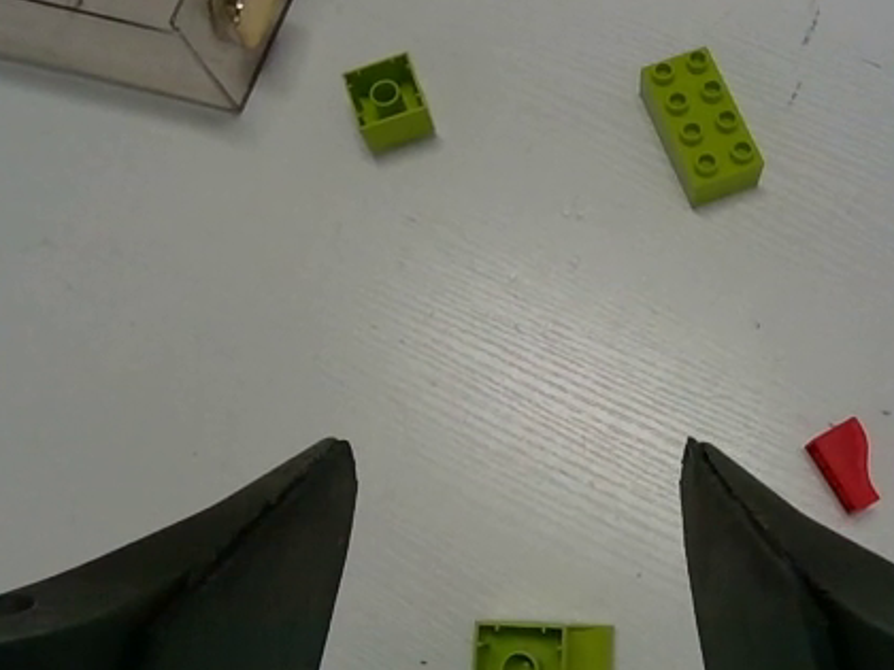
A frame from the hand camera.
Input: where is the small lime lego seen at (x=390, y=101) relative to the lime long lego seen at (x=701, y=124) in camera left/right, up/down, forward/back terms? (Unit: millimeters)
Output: left by 135 / up by 14 / forward by 12
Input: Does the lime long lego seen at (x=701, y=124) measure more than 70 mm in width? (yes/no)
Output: No
